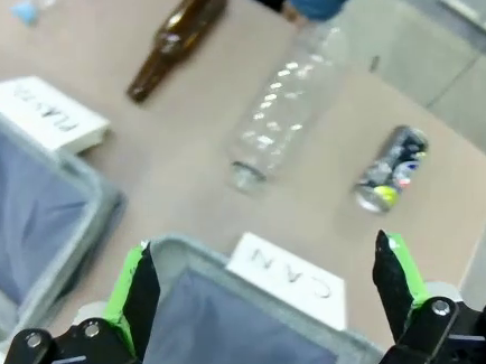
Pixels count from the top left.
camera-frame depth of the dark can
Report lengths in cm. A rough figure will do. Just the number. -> 48
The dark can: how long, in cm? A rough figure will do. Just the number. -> 13
